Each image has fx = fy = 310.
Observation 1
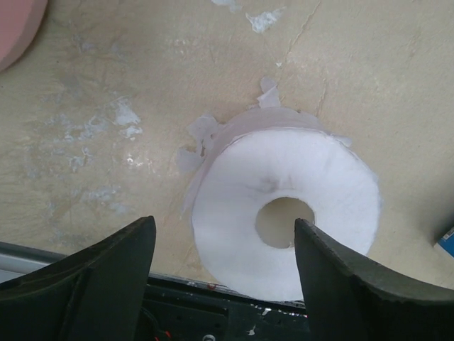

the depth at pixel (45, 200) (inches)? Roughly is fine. 11 in
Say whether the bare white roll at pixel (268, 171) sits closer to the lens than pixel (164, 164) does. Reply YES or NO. YES
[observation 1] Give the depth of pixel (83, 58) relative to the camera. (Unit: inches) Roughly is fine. 10 in
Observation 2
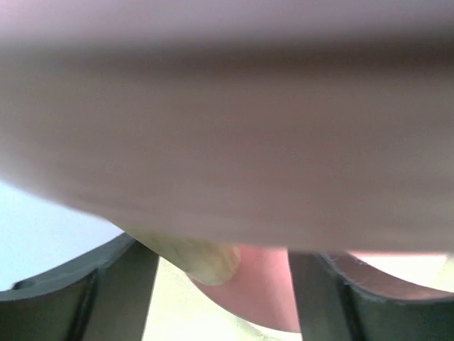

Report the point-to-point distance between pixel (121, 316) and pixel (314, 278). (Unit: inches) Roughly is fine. 2 in
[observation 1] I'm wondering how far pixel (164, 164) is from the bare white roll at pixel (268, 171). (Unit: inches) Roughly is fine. 5 in
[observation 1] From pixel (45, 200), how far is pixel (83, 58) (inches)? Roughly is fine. 5 in
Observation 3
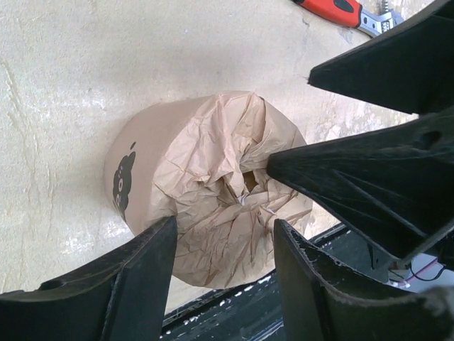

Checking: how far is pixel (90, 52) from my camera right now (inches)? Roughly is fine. 9 in
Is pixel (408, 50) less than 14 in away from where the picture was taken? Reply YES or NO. YES
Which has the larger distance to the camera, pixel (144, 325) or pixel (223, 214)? pixel (223, 214)
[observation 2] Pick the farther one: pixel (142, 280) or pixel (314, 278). pixel (142, 280)
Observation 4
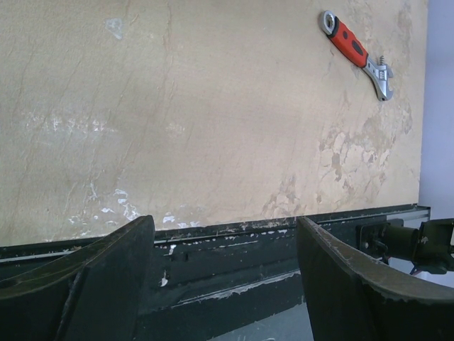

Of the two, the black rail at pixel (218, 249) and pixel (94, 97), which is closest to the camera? pixel (94, 97)
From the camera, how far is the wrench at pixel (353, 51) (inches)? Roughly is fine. 19 in
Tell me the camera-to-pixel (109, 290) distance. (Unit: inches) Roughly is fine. 4 in
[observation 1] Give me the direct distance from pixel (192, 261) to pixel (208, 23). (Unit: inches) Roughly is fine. 9 in
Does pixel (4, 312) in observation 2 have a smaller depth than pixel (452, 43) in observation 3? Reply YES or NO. YES
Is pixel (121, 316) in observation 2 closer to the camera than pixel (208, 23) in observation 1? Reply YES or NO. YES
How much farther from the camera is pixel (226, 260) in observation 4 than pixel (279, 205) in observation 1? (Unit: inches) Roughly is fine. 7 in
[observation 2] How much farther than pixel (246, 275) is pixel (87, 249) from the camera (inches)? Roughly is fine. 6 in
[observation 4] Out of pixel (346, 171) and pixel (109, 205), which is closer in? pixel (109, 205)
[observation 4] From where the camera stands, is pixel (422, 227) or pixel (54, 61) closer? pixel (54, 61)
